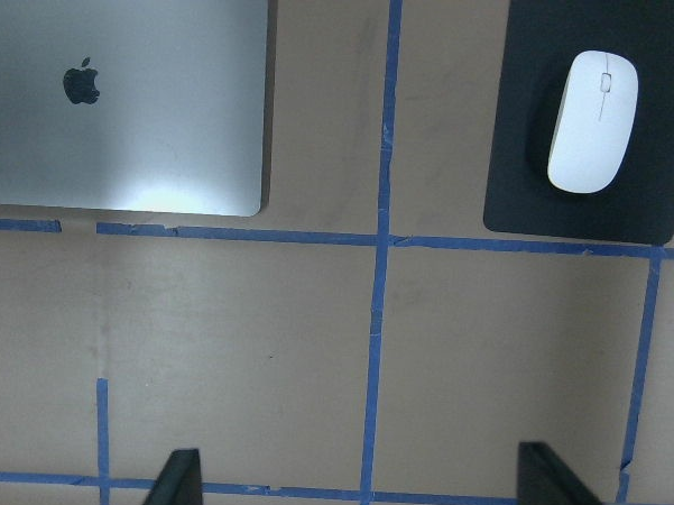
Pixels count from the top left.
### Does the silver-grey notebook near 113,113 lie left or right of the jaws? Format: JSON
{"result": "left"}

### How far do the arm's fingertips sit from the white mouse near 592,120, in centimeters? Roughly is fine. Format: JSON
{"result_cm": 37}

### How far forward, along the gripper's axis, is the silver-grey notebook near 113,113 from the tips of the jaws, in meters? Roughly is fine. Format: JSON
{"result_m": 0.29}

